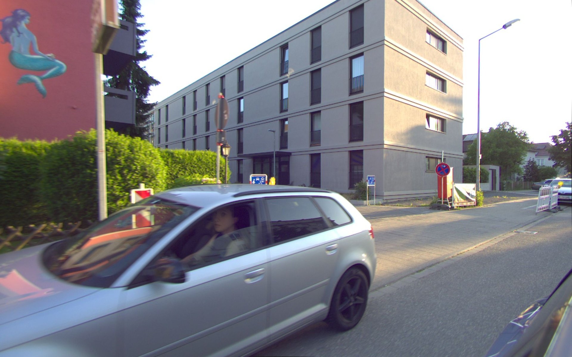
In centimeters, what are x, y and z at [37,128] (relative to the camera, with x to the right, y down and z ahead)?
(-783, -144, 945)

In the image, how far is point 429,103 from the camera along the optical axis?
66.7ft

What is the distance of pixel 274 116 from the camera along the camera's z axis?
80.1 ft

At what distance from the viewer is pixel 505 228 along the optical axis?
335 inches

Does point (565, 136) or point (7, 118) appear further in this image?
point (565, 136)

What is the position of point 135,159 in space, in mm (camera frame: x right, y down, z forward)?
(-3015, -317, 6058)

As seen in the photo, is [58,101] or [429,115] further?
[429,115]

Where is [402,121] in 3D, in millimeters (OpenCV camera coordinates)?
(7319, -3161, 18070)

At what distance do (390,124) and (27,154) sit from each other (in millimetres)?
16254

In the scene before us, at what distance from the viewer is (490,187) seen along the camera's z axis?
96.4 feet

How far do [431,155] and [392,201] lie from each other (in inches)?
281

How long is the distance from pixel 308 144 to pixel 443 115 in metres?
10.2

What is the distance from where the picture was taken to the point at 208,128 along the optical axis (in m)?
33.8

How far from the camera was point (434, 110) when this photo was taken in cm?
2088

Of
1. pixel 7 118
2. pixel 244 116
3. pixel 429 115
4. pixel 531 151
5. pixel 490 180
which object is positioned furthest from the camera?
pixel 531 151

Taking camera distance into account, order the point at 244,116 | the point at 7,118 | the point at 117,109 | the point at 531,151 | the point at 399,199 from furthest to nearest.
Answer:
1. the point at 531,151
2. the point at 244,116
3. the point at 399,199
4. the point at 117,109
5. the point at 7,118

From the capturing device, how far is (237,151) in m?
29.0

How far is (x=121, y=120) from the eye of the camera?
11988 mm

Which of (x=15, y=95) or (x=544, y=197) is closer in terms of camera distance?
(x=15, y=95)

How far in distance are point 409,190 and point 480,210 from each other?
20.2ft

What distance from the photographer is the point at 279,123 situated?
24077 millimetres

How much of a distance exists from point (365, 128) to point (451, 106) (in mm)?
9798

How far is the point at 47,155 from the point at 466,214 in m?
12.8
